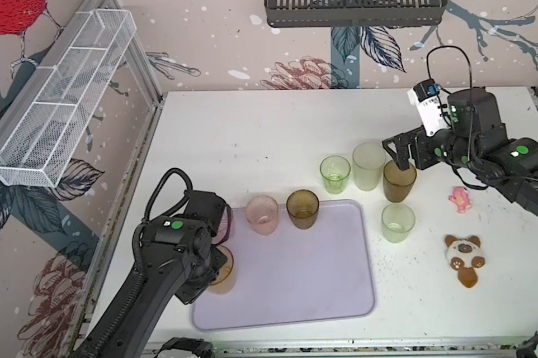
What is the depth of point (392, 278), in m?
0.874
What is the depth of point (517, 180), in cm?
53.7
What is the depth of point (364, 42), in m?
1.149
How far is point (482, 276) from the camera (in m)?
0.870
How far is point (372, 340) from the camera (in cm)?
80.8
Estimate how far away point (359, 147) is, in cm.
96.6
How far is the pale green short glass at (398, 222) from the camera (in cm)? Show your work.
Actual size ≈ 9.4 cm
Opposite edges: (398, 201), (398, 243)
Apparent size = 243 - 201 = 42 px
Focal length ≈ 410 px
Distance = focal length × actual size / apparent size = 410 × 9.4 / 42 = 91.8 cm
